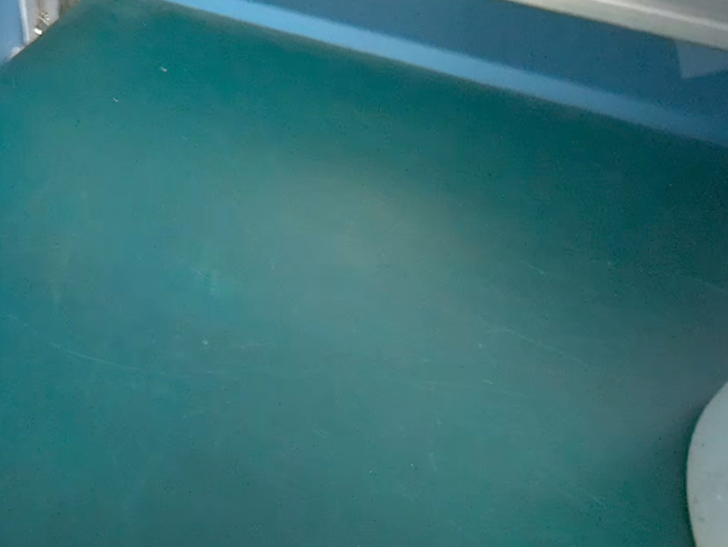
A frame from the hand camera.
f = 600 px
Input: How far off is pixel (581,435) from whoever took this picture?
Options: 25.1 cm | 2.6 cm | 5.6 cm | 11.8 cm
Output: 25.1 cm
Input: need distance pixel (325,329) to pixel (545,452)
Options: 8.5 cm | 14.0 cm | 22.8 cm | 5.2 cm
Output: 8.5 cm
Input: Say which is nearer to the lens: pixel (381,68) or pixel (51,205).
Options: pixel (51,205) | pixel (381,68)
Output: pixel (51,205)
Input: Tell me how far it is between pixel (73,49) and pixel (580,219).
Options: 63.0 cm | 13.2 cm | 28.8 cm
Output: 28.8 cm
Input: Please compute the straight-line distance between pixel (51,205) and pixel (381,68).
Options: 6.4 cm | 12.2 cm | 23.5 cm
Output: 23.5 cm
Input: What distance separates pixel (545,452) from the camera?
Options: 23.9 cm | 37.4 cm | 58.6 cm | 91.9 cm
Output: 23.9 cm
